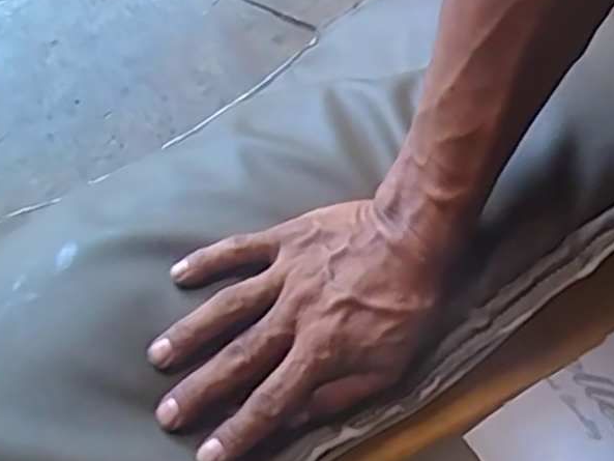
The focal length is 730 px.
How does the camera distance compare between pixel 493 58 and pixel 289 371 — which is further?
pixel 289 371

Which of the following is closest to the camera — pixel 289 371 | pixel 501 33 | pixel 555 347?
pixel 501 33

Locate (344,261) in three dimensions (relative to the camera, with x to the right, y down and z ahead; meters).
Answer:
(0.020, 0.016, 0.415)

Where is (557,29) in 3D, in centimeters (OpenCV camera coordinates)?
(11.8, -9.5, 34.7)

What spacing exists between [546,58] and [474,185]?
0.074 m

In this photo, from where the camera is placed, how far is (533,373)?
45.3cm

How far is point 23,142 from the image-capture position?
0.965 meters

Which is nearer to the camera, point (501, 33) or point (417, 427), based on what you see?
point (501, 33)

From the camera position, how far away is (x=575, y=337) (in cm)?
46.2

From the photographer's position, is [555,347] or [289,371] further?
[555,347]

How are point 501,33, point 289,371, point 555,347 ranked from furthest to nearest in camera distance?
point 555,347 > point 289,371 > point 501,33

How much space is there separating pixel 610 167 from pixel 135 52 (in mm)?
766

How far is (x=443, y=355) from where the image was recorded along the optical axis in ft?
1.414

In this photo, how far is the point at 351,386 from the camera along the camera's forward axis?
0.414 meters

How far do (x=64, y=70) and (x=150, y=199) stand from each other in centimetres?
64.5

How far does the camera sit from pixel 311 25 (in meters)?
1.057

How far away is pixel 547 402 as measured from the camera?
0.440 meters

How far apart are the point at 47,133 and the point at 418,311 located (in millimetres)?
726

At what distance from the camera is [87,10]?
41.66 inches

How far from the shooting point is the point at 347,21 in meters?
0.658

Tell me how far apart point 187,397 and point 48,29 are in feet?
2.677

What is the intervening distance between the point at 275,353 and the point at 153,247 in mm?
99

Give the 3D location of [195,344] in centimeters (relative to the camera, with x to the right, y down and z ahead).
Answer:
(-6.3, 6.2, 41.3)
